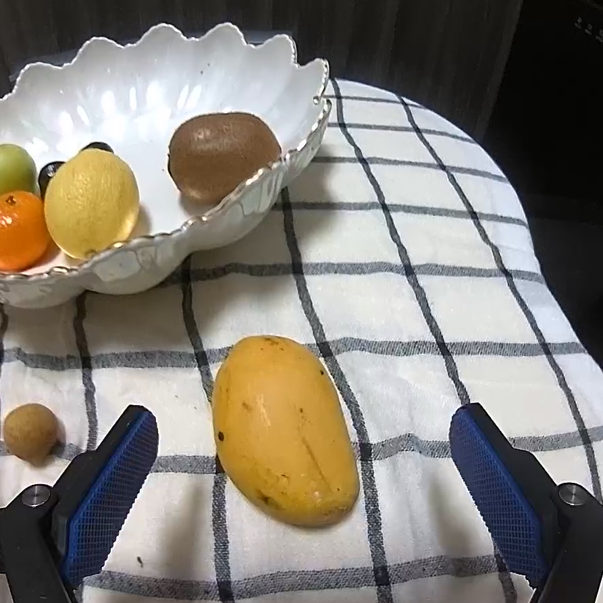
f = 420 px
A list of the two items meant to run from right to left was accidentally written left to right. Which item heads that mistaken list, the lemon or the yellow mango?
Answer: The lemon
If the yellow mango rolls and bumps the lemon, does the lemon get pushed left or right as the camera sees it?
Answer: Left
Should a centred tool travel towards or away from the left side of the frame to grab the checked cloth @ (396, 259)?
Answer: Away from
